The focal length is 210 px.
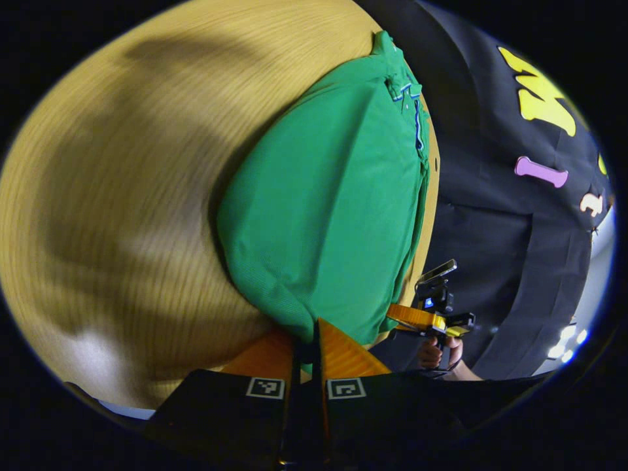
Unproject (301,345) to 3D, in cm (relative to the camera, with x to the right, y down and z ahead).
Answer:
(-0.8, 7.4, 10.9)

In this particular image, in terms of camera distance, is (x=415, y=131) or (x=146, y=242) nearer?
(x=146, y=242)

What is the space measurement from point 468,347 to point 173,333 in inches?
60.14

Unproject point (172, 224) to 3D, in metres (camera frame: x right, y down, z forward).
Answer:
(-0.055, -0.005, 0.068)

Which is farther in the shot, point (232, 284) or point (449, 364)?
point (449, 364)

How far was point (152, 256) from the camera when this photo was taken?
62 millimetres

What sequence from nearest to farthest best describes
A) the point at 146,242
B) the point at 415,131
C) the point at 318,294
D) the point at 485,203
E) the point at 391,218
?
the point at 146,242, the point at 318,294, the point at 391,218, the point at 415,131, the point at 485,203

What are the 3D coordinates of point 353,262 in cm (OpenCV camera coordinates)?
(3.3, 2.6, 17.2)

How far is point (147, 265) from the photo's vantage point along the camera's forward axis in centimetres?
6.1

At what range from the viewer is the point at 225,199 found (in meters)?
0.080

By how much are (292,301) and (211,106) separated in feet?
0.390

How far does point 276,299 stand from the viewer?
0.103 m

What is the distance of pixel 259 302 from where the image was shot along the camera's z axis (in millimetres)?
100

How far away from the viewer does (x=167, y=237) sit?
2.63 inches

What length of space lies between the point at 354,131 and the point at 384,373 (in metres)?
0.172

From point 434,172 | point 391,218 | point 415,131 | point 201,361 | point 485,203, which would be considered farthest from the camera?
point 485,203

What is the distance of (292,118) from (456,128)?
0.725 meters

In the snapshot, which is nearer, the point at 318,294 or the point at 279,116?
the point at 279,116

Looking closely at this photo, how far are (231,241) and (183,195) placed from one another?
1.19 inches

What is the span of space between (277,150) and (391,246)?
0.189m

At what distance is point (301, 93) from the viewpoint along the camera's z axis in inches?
3.99

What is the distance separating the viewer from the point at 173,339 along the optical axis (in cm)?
7.0

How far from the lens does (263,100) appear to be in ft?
0.276
